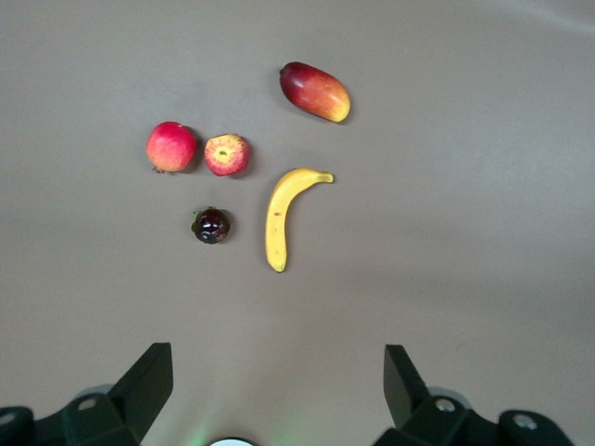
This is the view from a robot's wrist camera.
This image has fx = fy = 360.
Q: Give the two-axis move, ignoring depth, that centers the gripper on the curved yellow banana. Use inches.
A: Right by 0.4 in, up by 4.1 in
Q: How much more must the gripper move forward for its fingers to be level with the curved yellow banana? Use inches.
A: 17.2 in
